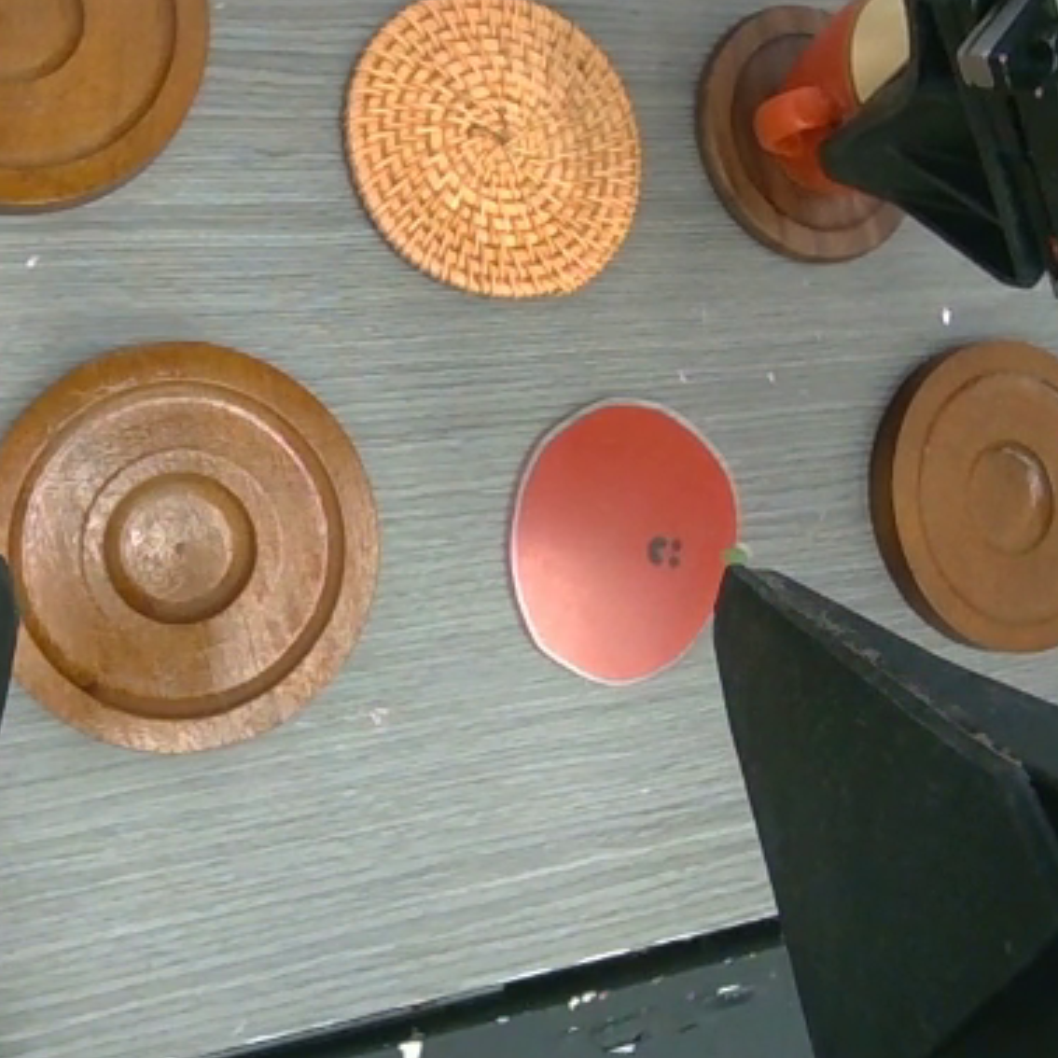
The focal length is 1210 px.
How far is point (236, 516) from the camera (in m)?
0.332
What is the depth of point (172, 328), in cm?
33.7
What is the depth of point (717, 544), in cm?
38.9
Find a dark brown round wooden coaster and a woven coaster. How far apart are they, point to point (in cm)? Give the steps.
Dark brown round wooden coaster: pixel (172, 516), depth ≈ 32.5 cm
Woven coaster: pixel (494, 124), depth ≈ 37.1 cm
Offset across the image ≈ 14.8 cm
Depth offset = 37.1 − 32.5 = 4.6 cm
Total distance = √(offset across the image² + depth offset²) = √(14.8² + 4.6²) = 15.5 cm
